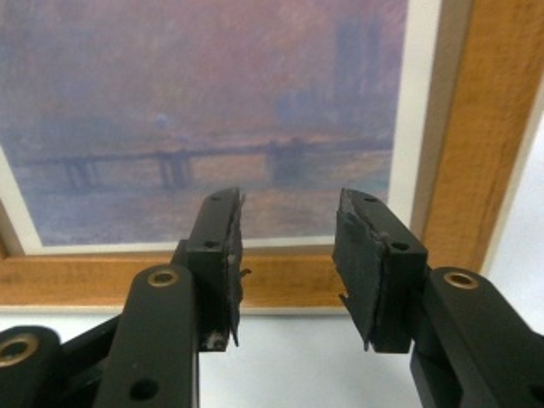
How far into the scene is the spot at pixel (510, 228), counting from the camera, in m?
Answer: 0.217 m.
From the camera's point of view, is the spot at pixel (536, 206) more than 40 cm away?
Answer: No.
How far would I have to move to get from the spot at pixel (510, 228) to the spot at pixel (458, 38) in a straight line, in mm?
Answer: 135 mm.
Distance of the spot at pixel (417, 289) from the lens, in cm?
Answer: 7.5 cm.
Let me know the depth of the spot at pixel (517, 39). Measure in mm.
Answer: 126 mm.
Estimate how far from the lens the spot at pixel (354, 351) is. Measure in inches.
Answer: 6.8 in.
